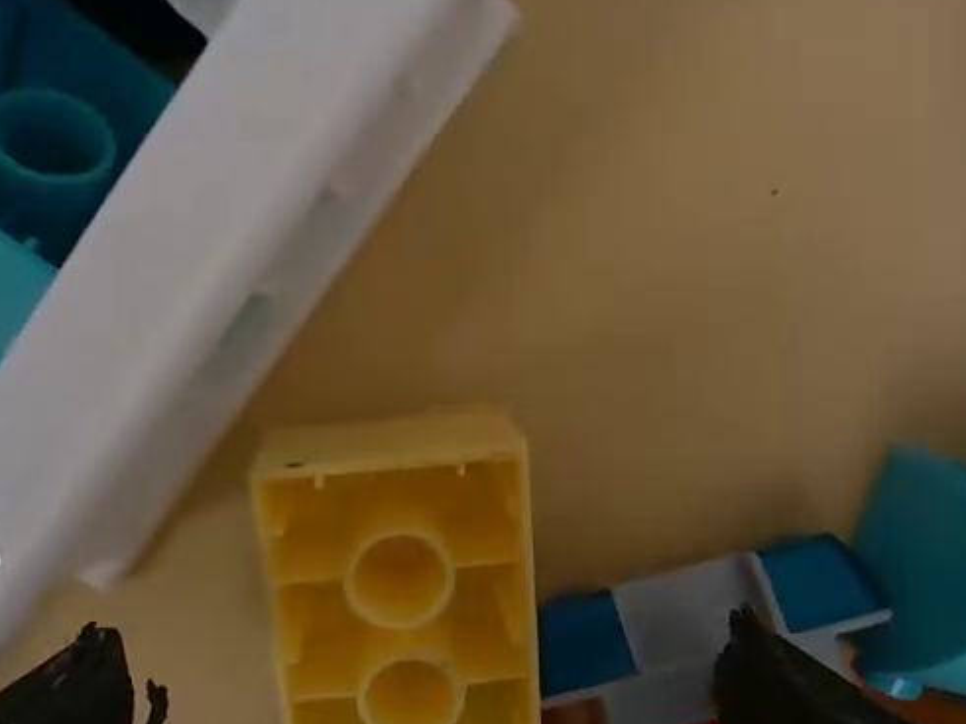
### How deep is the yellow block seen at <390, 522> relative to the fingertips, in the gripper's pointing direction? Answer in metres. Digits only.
0.006

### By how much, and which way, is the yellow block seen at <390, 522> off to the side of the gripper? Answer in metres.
left by 0.003

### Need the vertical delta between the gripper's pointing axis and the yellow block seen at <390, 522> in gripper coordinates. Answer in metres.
up by 0.018

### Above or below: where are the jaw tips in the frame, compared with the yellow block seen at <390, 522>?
below

